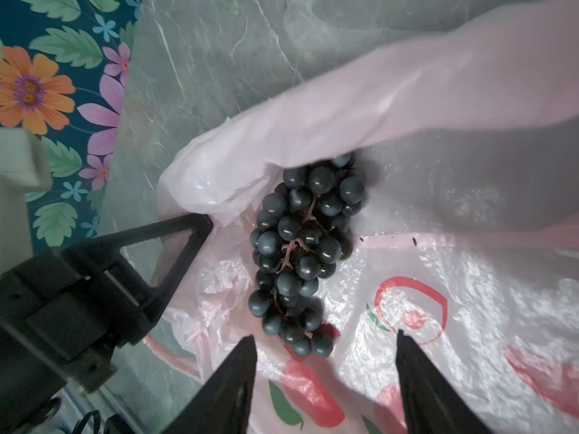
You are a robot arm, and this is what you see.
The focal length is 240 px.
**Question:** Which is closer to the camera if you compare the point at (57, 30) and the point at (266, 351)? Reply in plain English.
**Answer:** The point at (266, 351), I think.

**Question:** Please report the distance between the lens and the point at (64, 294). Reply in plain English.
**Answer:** About 0.136 metres from the camera.

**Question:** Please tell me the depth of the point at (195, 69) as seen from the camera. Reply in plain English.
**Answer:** About 0.315 metres.

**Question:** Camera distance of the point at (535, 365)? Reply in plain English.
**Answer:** Its depth is about 0.134 metres.

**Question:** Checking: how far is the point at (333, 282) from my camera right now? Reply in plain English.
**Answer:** The point at (333, 282) sits about 0.209 metres away.

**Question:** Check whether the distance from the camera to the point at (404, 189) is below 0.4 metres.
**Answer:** Yes

